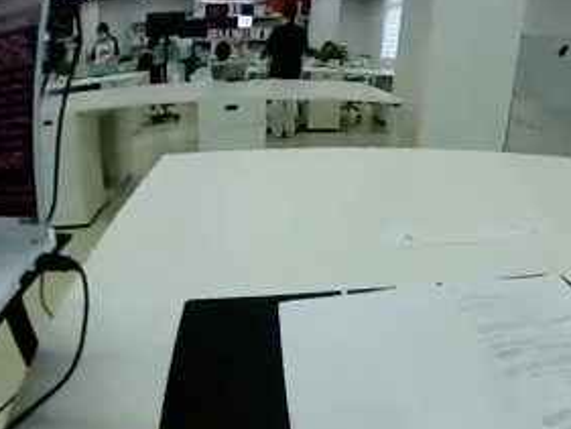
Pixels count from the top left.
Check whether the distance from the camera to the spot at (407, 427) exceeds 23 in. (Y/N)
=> N
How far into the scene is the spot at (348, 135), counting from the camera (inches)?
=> About 186.8 in
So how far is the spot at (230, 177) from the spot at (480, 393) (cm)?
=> About 70.7 cm
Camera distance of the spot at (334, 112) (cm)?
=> About 494.2 cm
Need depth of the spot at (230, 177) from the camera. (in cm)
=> About 91.7 cm
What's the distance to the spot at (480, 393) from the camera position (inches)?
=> About 12.1 in
